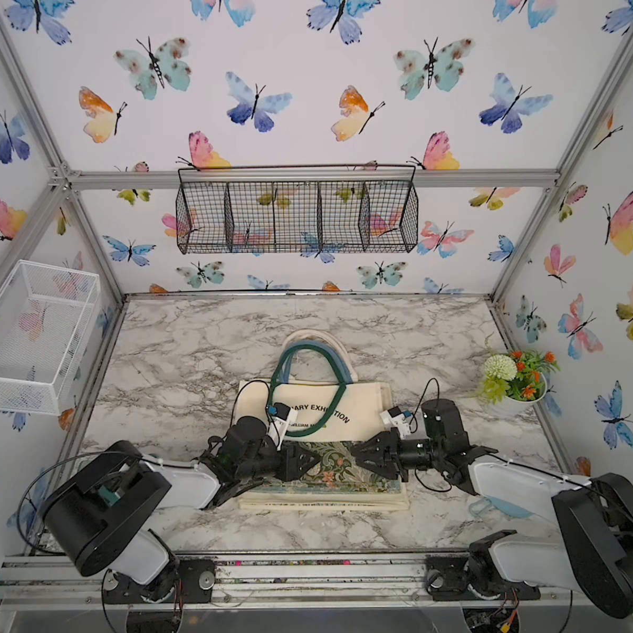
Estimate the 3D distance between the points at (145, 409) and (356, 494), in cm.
54.7
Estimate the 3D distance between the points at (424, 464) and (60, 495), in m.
0.598
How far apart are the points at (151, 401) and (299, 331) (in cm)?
43.7
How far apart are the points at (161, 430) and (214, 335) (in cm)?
30.9
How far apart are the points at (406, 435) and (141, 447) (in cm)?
60.4
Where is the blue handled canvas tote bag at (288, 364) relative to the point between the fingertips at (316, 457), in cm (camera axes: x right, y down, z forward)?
-6.0, -18.2, 19.0
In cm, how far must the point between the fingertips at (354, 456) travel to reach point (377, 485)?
7.2
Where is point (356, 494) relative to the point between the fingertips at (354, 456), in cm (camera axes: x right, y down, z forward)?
0.9, 8.5, 1.9
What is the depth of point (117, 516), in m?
0.449
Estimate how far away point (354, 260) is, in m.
1.194
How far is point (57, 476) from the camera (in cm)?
93.8
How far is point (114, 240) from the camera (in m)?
1.119
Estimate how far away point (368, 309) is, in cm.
121.6
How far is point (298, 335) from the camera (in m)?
1.126
